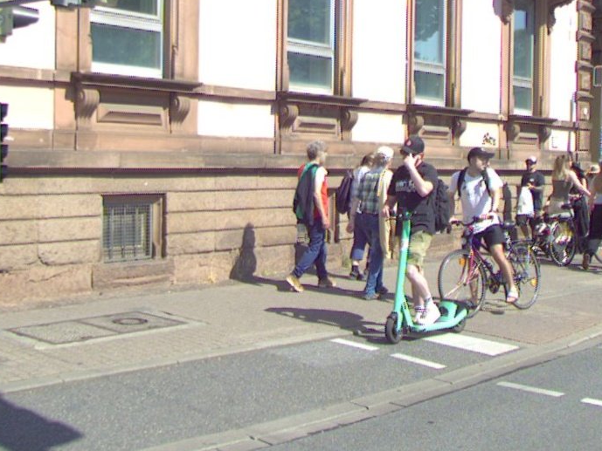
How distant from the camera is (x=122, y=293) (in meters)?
9.39

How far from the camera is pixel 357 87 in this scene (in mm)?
12891

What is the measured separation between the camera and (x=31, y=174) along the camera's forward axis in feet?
28.5

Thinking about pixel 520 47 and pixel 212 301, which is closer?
pixel 212 301

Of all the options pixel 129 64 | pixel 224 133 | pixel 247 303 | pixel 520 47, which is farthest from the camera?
pixel 520 47

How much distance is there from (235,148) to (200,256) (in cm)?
140

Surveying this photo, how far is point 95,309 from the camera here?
8.45 metres

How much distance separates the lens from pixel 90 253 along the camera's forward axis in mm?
9320

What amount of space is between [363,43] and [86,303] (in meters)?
6.17

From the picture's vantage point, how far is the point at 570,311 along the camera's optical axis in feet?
31.0

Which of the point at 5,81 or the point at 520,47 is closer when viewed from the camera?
the point at 5,81

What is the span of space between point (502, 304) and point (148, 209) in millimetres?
4163

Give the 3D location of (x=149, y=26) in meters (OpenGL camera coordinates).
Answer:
(-1.79, 2.26, -9.98)

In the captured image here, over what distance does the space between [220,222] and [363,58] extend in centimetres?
373

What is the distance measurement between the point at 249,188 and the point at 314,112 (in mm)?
1732

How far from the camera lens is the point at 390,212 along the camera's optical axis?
8043 mm

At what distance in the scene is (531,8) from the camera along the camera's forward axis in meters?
17.3

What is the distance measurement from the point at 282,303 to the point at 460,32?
7.49 meters

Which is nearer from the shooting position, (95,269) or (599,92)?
(95,269)

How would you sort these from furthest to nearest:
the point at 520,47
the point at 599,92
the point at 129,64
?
the point at 599,92 → the point at 520,47 → the point at 129,64

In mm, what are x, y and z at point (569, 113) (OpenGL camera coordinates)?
(5532, 2241, -18298)

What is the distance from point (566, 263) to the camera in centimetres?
1402

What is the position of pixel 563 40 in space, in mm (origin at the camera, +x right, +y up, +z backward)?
(5362, 3653, -17964)
